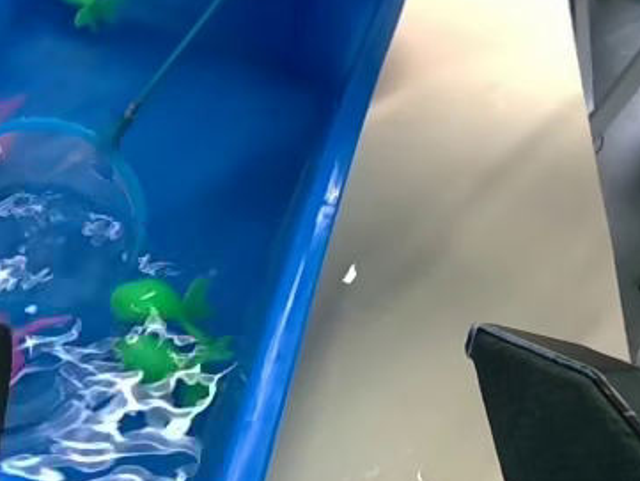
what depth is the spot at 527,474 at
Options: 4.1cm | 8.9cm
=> 8.9cm
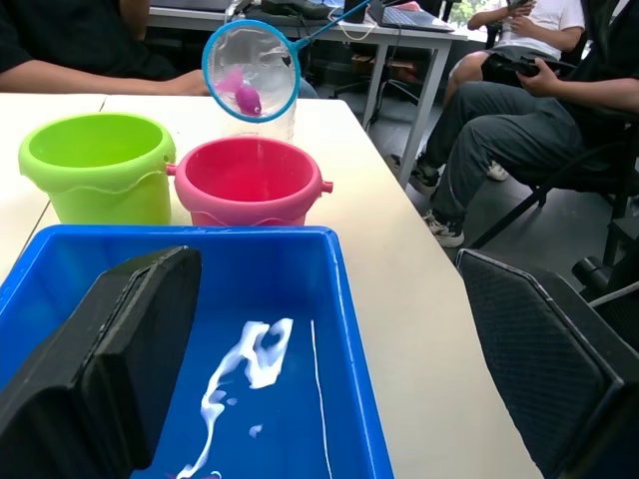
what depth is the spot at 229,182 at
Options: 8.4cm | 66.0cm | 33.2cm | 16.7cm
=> 33.2cm
